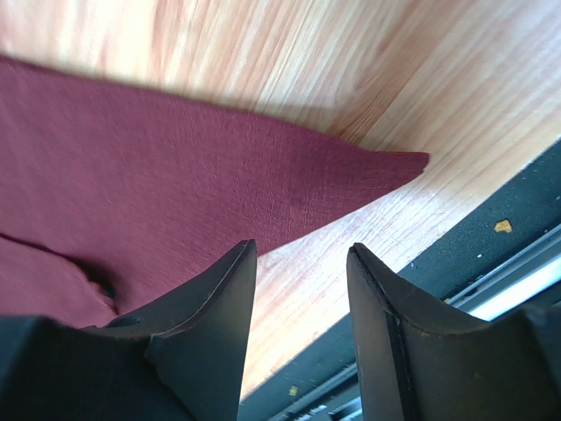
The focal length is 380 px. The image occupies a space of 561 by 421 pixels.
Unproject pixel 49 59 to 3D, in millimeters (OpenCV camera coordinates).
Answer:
(-125, -82, 210)

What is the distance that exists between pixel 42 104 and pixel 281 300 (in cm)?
18.1

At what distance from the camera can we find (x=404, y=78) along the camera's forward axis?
0.146 m

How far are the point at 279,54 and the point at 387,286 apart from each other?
111mm

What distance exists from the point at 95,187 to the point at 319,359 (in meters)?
0.181

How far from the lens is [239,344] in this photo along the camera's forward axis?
120 mm

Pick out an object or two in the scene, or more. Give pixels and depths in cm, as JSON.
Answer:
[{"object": "napkin", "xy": [411, 161], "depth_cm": 15.4}]

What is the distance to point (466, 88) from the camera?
13.9cm

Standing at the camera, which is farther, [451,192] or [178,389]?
[451,192]

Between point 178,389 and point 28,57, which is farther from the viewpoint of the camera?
point 28,57

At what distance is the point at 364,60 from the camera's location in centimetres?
14.8

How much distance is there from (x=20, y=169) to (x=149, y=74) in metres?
0.139

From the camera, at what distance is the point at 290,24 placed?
153mm

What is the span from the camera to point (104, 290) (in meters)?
0.290

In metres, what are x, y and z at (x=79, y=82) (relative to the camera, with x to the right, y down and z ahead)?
(-0.107, -0.069, 0.206)

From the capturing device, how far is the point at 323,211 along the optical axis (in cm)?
18.5

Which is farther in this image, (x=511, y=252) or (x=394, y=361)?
(x=511, y=252)

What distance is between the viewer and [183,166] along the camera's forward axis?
207mm
